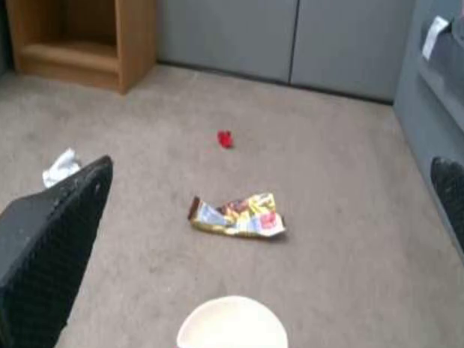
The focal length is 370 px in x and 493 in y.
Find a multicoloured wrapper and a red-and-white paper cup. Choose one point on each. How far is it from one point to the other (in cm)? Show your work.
Multicoloured wrapper: pixel (251, 217), depth ≈ 76.0 cm
Red-and-white paper cup: pixel (240, 330), depth ≈ 43.7 cm
Offset across the image ≈ 6.6 cm
Depth offset = 76.0 - 43.7 = 32.3 cm
Distance = √(offset across the image² + depth offset²) = √(6.6² + 32.3²) = 33.0 cm
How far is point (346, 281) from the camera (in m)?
0.66
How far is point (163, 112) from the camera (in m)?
1.14
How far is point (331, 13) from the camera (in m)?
1.35
